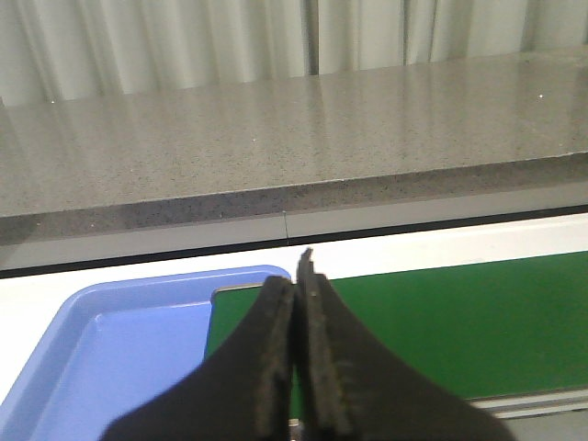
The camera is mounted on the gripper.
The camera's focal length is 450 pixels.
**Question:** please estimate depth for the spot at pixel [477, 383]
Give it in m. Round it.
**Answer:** 0.33 m

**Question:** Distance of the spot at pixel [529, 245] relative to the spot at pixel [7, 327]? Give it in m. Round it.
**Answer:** 0.65 m

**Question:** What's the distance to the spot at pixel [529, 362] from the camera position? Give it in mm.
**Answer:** 344 mm

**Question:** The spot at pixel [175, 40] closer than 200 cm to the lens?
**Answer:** Yep

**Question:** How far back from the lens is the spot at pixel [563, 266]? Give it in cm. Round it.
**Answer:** 43 cm

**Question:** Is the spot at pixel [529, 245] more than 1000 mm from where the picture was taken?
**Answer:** Nope

